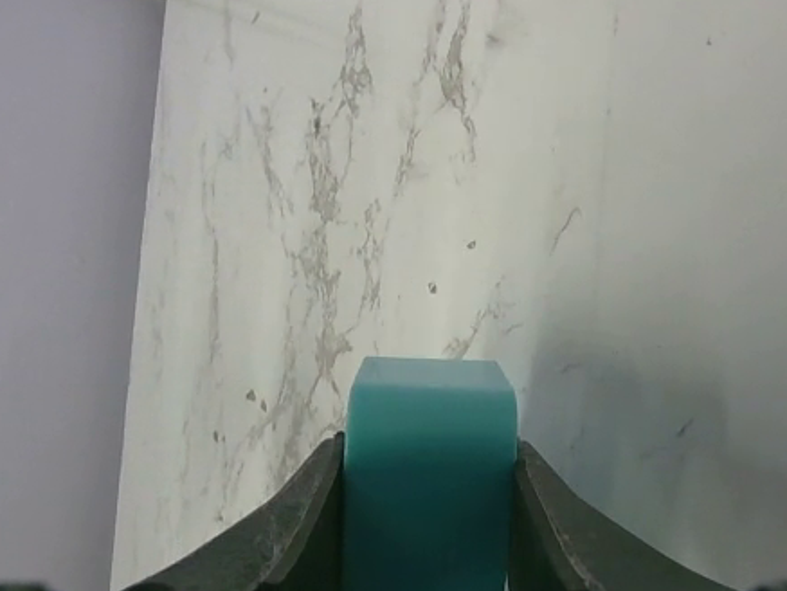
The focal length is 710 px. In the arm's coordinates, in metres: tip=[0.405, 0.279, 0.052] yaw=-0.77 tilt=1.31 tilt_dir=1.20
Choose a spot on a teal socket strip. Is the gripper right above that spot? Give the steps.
Teal socket strip: at (431, 426)
Going straight down, the gripper lands at: (568, 463)
Offset right in the image ≈ 0.021 m, ignoring height (the point only appears left of the landing spot because of the viewpoint)
Offset up in the image ≈ 0.003 m
Image right, in the arm's axes = (cos(yaw), sin(yaw)) = (cos(-0.77), sin(-0.77)) = (0.718, -0.696)
Image up, in the arm's axes = (-sin(yaw), cos(yaw)) = (0.696, 0.718)
Move = offset right × image right + offset up × image up = 0.021 × (0.718, -0.696) + 0.003 × (0.696, 0.718) = (0.017, -0.012) m
Target = tip + move = (0.405, 0.279) + (0.017, -0.012) = (0.422, 0.267) m
Distance to move = √(0.017² + (-0.012)²) = 0.021 m
Lined up (within 0.02 m)? 0.021 ≥ 0.02, so no
